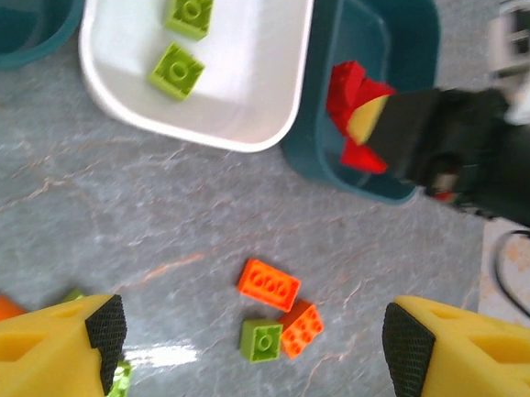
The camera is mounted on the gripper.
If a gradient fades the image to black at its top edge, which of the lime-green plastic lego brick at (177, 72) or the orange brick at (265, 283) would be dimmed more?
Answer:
The lime-green plastic lego brick.
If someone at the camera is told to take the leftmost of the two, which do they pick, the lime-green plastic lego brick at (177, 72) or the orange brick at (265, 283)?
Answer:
The lime-green plastic lego brick.
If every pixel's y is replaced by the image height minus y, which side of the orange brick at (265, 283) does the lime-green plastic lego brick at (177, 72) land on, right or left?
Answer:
Left.
